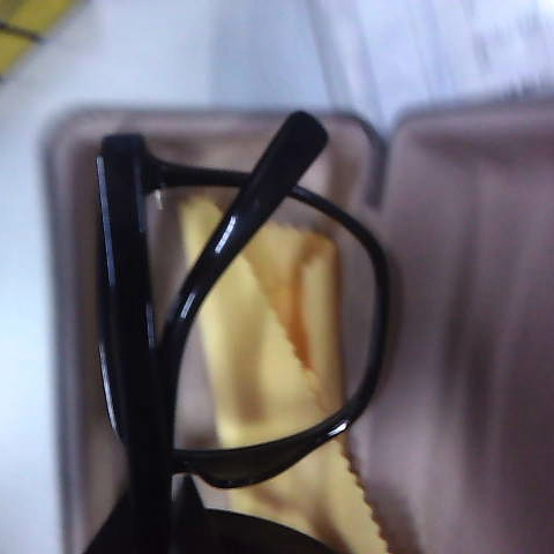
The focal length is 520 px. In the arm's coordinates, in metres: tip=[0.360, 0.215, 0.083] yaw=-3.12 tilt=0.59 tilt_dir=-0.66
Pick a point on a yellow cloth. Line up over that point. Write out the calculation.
Yellow cloth: at (268, 346)
Where the gripper would land: (201, 444)
Error right in the image ≈ 0.010 m
Error up in the image ≈ 0.021 m
Image right, in the arm's axes = (cos(yaw), sin(yaw)) = (cos(-3.12), sin(-3.12)) = (-1.000, -0.022)
Image up, in the arm's axes = (-sin(yaw), cos(yaw)) = (0.022, -1.000)
Move = error right · image right + error up · image up = 0.010 · (-1.000, -0.022) + 0.021 · (0.022, -1.000) = (-0.010, -0.021) m
Target = tip + move = (0.360, 0.215) + (-0.010, -0.021) = (0.350, 0.194) m
Length of the move = √((-0.010)² + (-0.021)²) = 0.023 m
Lined up already (within 0.02 m)? 0.023 ≥ 0.02, so no
